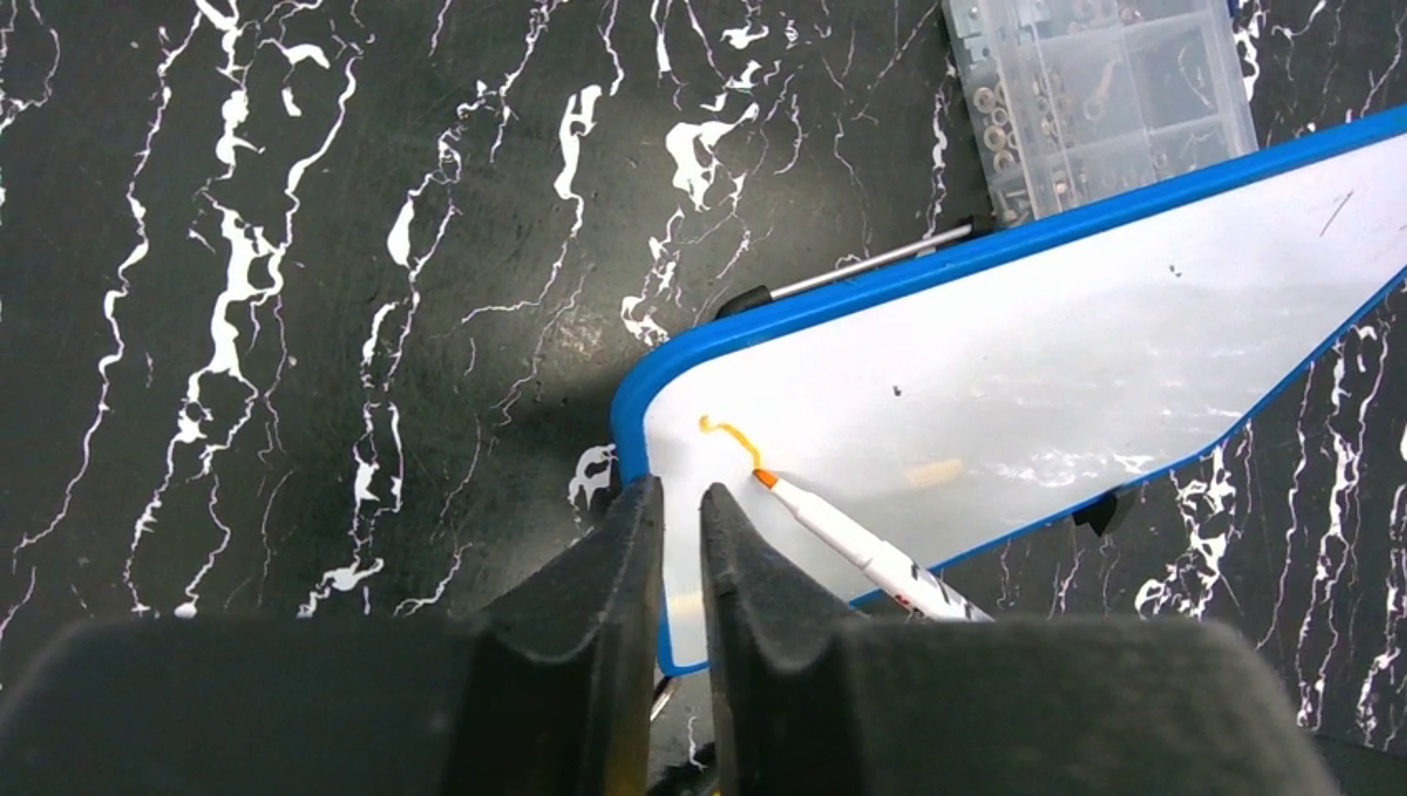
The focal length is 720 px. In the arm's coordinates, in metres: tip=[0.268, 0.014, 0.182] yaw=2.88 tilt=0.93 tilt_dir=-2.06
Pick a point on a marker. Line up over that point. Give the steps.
Marker: at (906, 581)
Going straight down, the gripper lands at: (667, 486)
Error right in the picture ~ 0.056 m
Error up in the picture ~ -0.022 m
Picture right, in the arm's axes = (cos(yaw), sin(yaw)) = (cos(2.88), sin(2.88)) = (-0.966, 0.259)
Picture up, in the arm's axes = (-sin(yaw), cos(yaw)) = (-0.259, -0.966)
Move = error right * picture right + error up * picture up = 0.056 * (-0.966, 0.259) + (-0.022) * (-0.259, -0.966) = (-0.048, 0.036) m
Goal = tip + move = (0.268, 0.014) + (-0.048, 0.036) = (0.220, 0.050) m
Distance to move = sqrt((-0.048)**2 + 0.036**2) = 0.060 m
Lined up already (within 0.02 m)? 0.060 >= 0.02, so no
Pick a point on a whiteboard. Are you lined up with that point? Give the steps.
Whiteboard: at (994, 397)
Going straight down, the gripper lands at: (667, 486)
Error right in the picture ~ 0.095 m
Error up in the picture ~ 0.021 m
Picture right, in the arm's axes = (cos(yaw), sin(yaw)) = (cos(2.88), sin(2.88)) = (-0.966, 0.259)
Picture up, in the arm's axes = (-sin(yaw), cos(yaw)) = (-0.259, -0.966)
Move = error right * picture right + error up * picture up = 0.095 * (-0.966, 0.259) + 0.021 * (-0.259, -0.966) = (-0.097, 0.004) m
Goal = tip + move = (0.268, 0.014) + (-0.097, 0.004) = (0.171, 0.018) m
Distance to move = sqrt((-0.097)**2 + 0.004**2) = 0.097 m
Lined up (within 0.02 m)? 0.097 >= 0.02, so no
